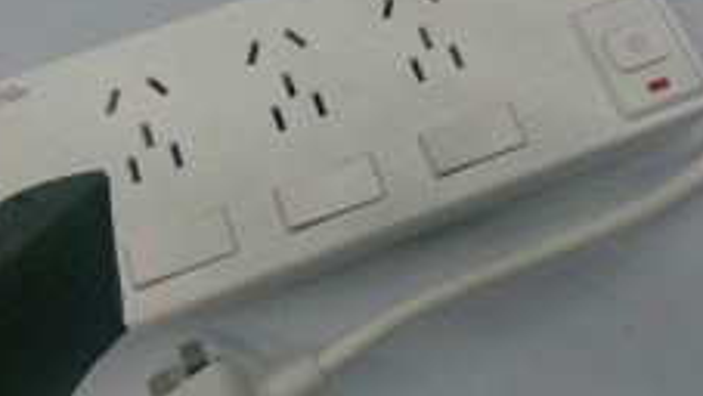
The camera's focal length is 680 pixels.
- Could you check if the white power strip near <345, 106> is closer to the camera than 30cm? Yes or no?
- yes
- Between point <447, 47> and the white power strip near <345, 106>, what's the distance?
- 0.036m
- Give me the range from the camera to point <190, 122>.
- 0.199m
